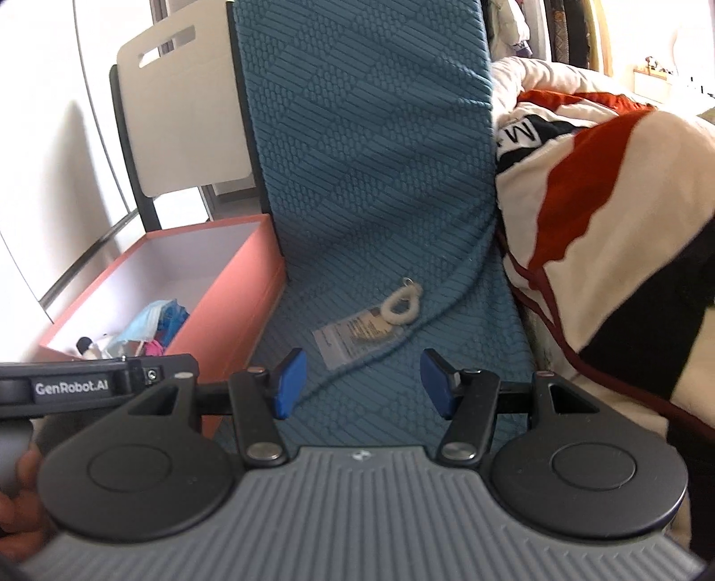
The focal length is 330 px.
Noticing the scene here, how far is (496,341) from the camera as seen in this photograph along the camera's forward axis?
392 millimetres

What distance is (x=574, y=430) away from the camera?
55 mm

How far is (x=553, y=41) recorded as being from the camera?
3.317 ft

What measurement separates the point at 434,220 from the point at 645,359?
14.37 inches

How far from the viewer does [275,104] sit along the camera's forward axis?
42.8 centimetres

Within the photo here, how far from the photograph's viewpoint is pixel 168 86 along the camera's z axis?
1.469ft

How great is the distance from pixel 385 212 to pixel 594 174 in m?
0.30

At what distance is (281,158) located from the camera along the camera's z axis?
469 millimetres

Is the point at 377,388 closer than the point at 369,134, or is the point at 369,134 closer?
the point at 377,388

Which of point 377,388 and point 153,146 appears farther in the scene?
point 153,146

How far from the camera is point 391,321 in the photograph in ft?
1.49

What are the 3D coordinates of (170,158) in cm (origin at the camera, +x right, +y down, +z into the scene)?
(-37.5, -23.2, 53.3)

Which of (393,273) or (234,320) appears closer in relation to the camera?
(234,320)

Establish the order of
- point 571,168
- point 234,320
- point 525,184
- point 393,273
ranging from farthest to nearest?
point 393,273 > point 234,320 > point 525,184 > point 571,168

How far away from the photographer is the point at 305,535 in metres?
0.04

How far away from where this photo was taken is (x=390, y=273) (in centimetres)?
51.0

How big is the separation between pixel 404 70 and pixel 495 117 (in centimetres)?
14.7

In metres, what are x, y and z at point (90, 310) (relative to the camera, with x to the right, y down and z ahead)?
(-0.489, 0.056, 0.445)

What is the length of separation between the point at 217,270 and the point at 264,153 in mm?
264

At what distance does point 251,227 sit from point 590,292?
0.50 m

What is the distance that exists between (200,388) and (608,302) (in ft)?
0.87

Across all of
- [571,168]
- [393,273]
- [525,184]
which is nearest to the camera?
[571,168]

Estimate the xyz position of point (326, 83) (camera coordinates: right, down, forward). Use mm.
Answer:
(-53, -273, 407)
